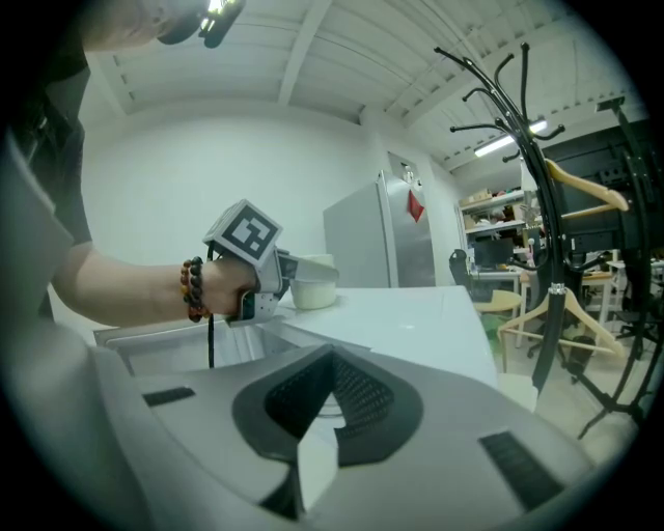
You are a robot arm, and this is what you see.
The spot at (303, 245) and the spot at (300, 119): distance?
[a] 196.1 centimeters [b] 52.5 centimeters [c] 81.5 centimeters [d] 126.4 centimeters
d

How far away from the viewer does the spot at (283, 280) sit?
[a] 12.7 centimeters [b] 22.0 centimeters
b

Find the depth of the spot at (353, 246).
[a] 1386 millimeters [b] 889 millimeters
b

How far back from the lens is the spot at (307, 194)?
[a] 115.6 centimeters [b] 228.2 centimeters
a

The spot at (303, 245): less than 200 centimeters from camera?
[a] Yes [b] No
a

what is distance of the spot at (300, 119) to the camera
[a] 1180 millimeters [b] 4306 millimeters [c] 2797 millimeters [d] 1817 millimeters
a

